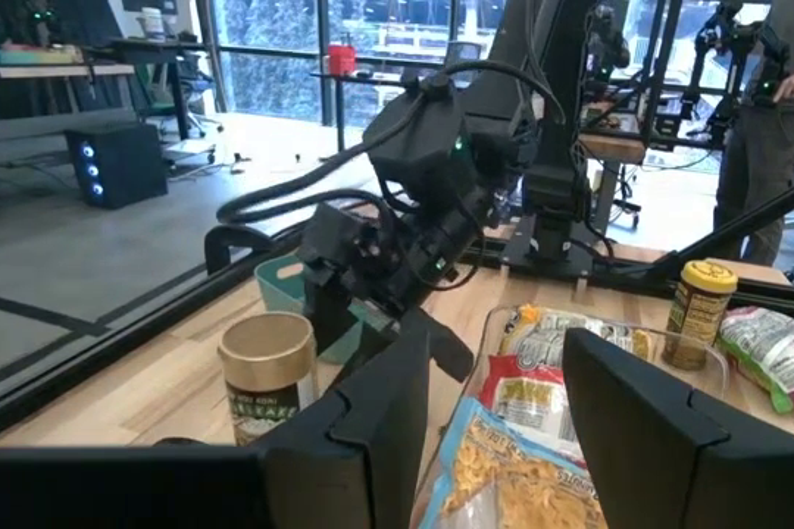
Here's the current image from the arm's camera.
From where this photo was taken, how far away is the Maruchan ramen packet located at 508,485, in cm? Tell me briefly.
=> Roughly 20.9cm from the viewpoint.
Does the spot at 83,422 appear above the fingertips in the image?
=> No.
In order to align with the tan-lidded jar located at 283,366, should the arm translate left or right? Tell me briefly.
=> Left, judging by the image.
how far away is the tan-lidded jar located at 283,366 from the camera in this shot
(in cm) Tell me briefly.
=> 25.5cm, roughly.
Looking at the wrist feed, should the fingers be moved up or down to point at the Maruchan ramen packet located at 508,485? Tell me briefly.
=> Should be down.
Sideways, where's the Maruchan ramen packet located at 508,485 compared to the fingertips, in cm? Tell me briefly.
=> From here, 1.1cm to the right.
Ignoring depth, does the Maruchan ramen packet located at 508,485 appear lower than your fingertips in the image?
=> Yes.
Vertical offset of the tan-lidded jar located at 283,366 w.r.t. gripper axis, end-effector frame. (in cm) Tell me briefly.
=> Target offset 8.1cm down.
